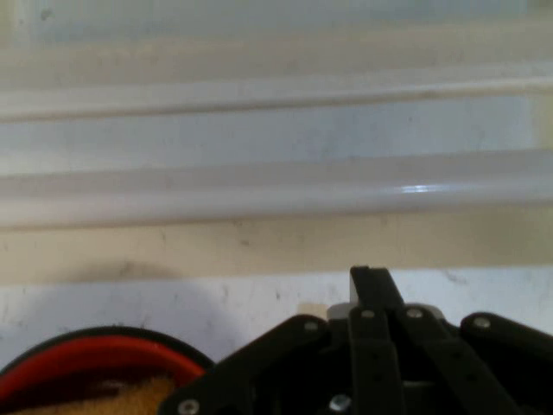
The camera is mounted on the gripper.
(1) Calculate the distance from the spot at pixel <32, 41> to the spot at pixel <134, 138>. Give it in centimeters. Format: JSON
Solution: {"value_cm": 10}
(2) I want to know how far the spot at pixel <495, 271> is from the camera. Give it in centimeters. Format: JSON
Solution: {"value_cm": 29}
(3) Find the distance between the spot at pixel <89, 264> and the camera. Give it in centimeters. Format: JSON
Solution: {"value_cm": 31}
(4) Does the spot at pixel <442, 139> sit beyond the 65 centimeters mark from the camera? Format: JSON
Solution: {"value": false}
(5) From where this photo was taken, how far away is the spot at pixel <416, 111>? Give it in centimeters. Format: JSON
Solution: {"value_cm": 31}
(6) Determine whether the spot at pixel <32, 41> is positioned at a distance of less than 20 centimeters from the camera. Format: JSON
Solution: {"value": false}
